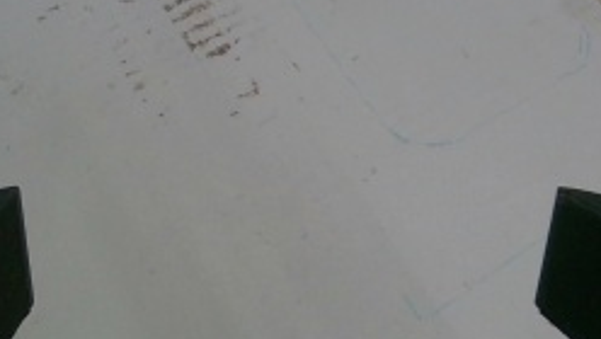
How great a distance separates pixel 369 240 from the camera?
290mm

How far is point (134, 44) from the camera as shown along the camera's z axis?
306mm

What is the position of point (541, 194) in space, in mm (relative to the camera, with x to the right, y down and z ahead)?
(139, 15, 327)

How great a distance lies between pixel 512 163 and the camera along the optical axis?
0.331 m

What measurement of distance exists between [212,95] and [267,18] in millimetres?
69

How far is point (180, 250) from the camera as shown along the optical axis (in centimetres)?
26.4

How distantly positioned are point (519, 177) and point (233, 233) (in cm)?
17.4

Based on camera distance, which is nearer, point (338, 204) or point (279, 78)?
point (338, 204)

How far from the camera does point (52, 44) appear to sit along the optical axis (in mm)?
295

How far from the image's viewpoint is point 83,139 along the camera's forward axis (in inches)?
10.86

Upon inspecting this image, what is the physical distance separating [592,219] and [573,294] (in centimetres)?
1.4

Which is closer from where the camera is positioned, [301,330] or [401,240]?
[301,330]

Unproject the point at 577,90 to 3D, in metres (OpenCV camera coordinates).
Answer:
(0.178, -0.051, 0.366)

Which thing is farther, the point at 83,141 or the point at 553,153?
the point at 553,153

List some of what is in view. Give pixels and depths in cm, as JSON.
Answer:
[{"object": "bare sheet", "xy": [265, 248], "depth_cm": 27.5}]

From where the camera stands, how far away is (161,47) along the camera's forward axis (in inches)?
12.18

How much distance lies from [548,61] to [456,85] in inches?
2.87

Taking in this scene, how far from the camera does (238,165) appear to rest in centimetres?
29.0
